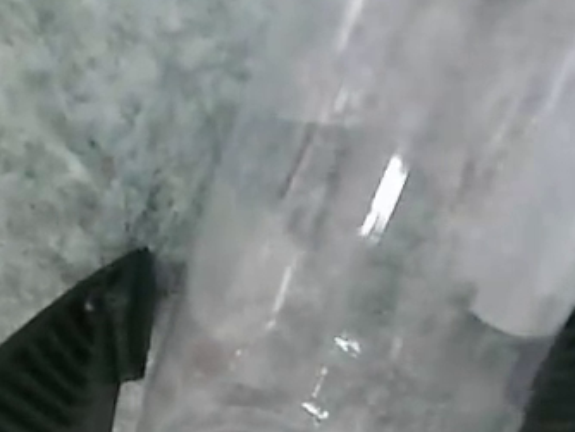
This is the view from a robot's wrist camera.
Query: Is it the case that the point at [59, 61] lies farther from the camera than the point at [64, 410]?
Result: Yes.
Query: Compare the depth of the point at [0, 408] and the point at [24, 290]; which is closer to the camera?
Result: Should be the point at [0, 408].
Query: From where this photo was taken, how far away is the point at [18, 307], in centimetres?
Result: Its depth is about 13.6 cm.
